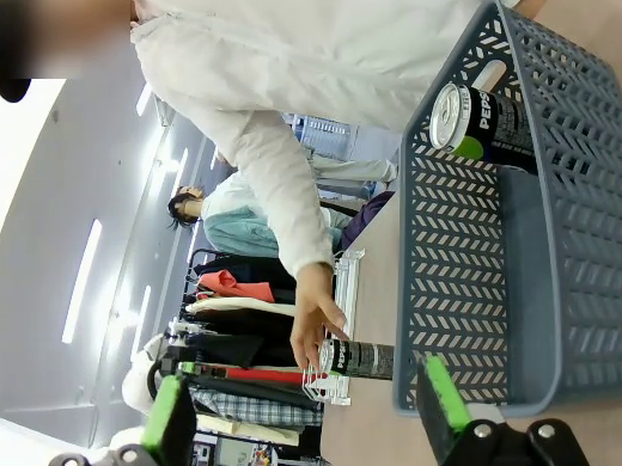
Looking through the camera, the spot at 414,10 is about fifty-five centimetres away.
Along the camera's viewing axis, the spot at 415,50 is fifty-nine centimetres out.
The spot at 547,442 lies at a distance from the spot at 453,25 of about sixty centimetres.
